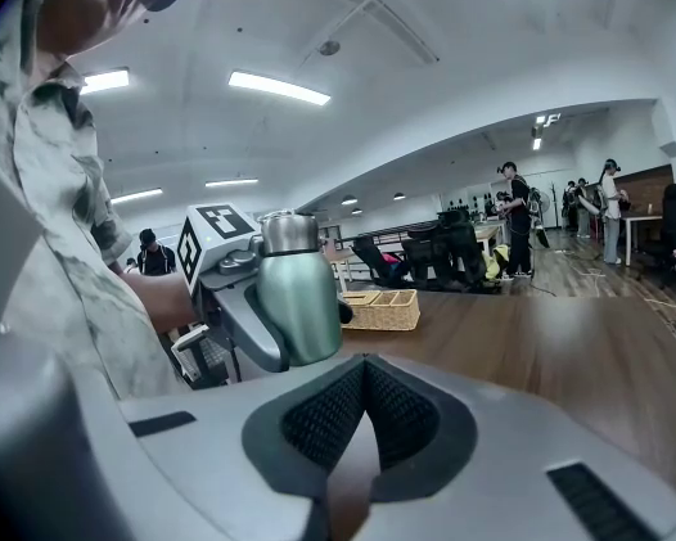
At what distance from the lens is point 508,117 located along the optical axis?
4.654 ft

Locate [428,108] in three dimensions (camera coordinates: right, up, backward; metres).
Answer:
(1.276, 2.427, -2.146)

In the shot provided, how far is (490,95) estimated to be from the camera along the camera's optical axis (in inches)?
57.34

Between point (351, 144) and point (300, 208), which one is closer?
point (351, 144)

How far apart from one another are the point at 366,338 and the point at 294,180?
5627 mm

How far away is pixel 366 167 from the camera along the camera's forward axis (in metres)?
3.38

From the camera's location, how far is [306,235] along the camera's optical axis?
0.538 feet

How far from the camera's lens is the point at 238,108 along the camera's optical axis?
2654 millimetres

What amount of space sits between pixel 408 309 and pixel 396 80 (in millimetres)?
3662

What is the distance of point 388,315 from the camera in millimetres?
593

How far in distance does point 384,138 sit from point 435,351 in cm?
355.0

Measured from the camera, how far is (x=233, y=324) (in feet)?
0.49

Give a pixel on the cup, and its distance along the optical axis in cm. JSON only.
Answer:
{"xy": [296, 301], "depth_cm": 15.5}

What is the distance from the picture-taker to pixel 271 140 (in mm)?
4023

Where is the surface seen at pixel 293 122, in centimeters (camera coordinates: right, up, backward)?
(-103.0, 308.9, -348.8)

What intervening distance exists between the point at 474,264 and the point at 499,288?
974 millimetres

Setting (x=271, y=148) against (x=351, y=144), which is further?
(x=271, y=148)

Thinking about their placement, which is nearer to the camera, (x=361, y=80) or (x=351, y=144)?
(x=361, y=80)
